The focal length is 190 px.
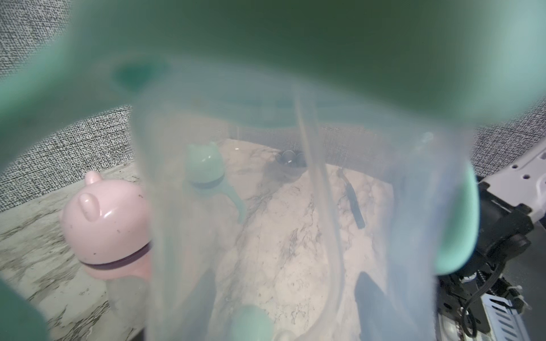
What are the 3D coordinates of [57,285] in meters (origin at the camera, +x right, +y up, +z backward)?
(-0.308, -0.145, -0.264)

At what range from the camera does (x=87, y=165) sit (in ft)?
1.524

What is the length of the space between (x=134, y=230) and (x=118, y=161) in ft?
1.478

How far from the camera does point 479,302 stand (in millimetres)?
298

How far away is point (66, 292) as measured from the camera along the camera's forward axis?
0.258 m

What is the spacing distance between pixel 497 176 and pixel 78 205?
0.485m

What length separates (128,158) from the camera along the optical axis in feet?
1.685

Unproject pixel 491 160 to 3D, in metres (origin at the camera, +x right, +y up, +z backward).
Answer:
(0.565, 0.032, -0.505)

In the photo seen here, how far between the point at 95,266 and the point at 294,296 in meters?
0.188

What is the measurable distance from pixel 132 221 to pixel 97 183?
4.4 centimetres

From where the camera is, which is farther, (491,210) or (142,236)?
(491,210)

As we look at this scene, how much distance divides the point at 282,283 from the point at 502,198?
30.6cm

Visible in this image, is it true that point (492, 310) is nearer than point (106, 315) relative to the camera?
No

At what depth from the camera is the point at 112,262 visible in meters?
0.169

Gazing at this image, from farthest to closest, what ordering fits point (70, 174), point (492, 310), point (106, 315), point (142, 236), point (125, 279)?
point (70, 174)
point (492, 310)
point (106, 315)
point (125, 279)
point (142, 236)

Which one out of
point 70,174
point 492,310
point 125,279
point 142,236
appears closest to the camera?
point 142,236

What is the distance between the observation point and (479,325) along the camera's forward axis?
0.273 meters

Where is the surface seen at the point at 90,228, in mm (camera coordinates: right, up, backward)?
(-151, -41, -152)

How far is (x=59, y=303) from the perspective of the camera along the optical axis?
0.815 ft

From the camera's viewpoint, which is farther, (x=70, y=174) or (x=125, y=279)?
(x=70, y=174)

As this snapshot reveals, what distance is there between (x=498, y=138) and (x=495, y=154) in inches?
1.66

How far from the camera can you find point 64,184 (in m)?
0.416

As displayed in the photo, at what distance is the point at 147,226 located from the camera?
181 millimetres
